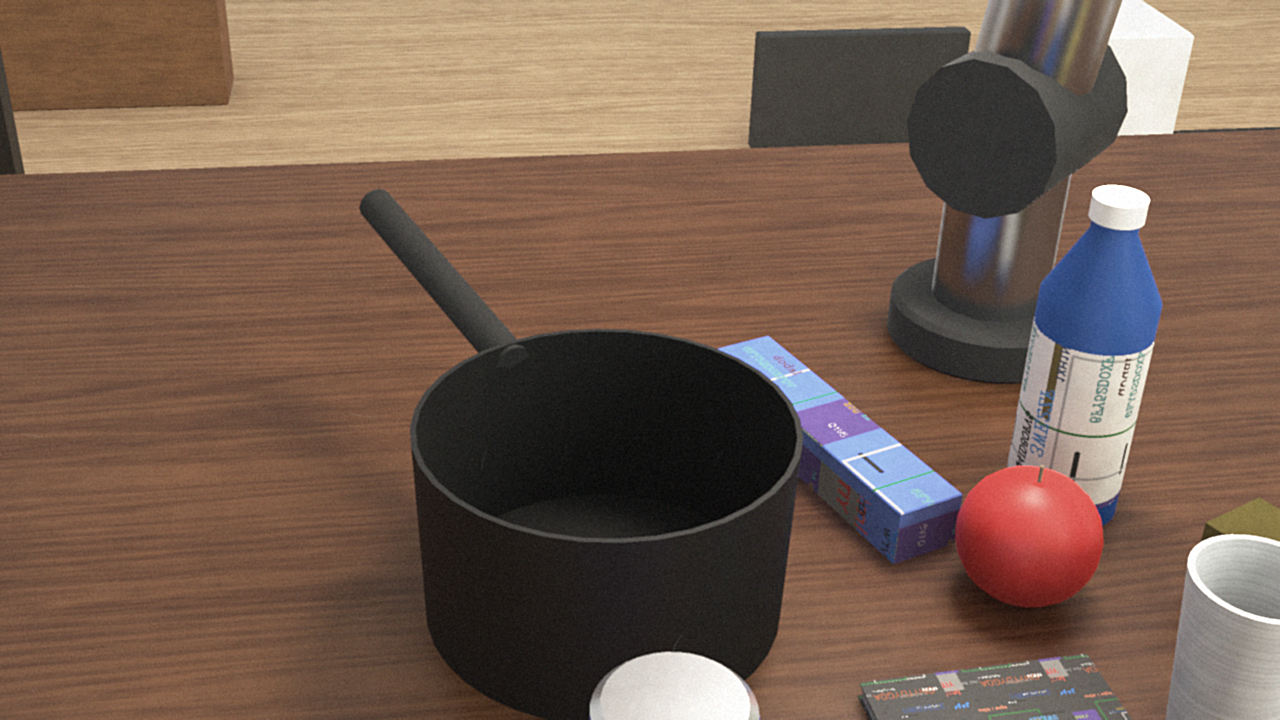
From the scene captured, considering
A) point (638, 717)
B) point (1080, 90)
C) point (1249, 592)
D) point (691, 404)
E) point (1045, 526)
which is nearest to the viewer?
point (638, 717)

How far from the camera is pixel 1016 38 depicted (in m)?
0.94

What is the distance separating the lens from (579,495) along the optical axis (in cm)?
90.1

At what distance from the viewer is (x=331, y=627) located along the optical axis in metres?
0.80

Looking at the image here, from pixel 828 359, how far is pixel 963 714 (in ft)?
1.20

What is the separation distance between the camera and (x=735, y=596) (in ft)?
2.39

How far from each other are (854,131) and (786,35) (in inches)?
10.22

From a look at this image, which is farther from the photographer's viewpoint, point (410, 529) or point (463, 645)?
point (410, 529)

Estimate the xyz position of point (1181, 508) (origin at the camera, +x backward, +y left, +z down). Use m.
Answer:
(-0.914, -0.330, 0.091)

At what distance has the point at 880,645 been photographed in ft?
2.62

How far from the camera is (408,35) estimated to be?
3636mm

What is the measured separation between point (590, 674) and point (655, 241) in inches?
21.83

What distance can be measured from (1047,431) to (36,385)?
0.65 m

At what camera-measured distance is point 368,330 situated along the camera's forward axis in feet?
3.54

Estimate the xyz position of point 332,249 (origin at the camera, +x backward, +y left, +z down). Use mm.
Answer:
(-1189, 244, -88)

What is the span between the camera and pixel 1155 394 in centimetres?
103.0

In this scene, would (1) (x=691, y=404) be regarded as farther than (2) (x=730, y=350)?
No
